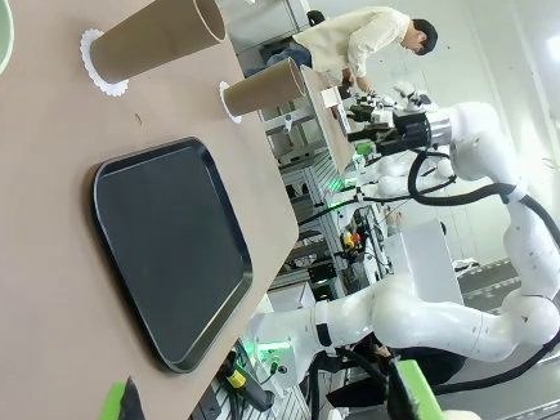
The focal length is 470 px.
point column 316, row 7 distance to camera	167.1in
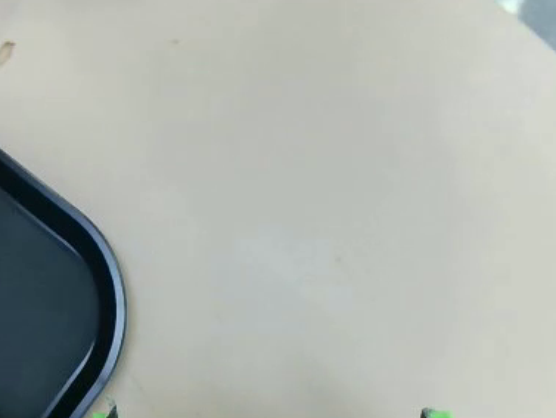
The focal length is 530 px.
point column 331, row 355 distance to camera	9.8in
